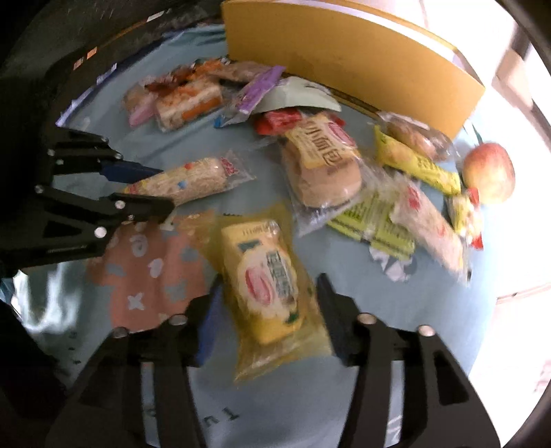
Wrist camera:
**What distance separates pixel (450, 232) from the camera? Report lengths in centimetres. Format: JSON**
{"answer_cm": 12.4}

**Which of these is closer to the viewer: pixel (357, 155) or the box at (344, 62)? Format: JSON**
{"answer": "pixel (357, 155)"}

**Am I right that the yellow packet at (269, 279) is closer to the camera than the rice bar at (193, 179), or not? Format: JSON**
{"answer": true}

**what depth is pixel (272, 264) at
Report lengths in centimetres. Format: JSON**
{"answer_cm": 10.9}

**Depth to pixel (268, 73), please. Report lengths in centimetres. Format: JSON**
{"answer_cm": 16.6}

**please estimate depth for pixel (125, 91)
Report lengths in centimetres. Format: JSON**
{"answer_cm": 26.0}

